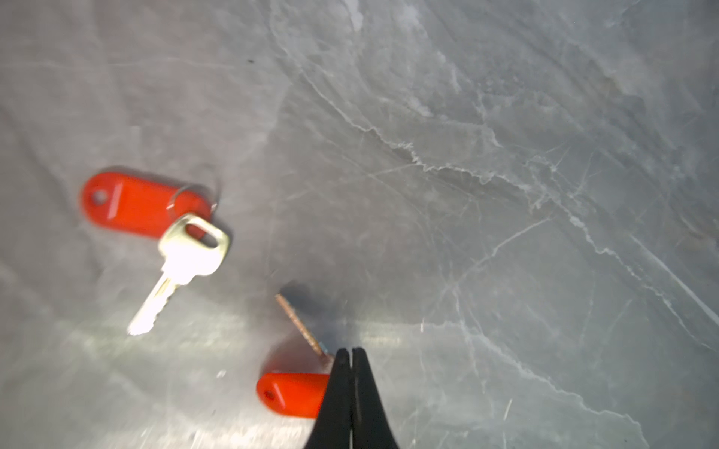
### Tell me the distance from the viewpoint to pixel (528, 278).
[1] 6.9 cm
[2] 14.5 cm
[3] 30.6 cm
2

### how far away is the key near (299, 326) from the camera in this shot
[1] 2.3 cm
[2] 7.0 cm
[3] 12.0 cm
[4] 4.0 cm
3

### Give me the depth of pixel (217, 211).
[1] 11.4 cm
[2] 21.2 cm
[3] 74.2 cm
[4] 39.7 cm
1

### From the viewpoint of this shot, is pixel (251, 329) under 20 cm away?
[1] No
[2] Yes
2

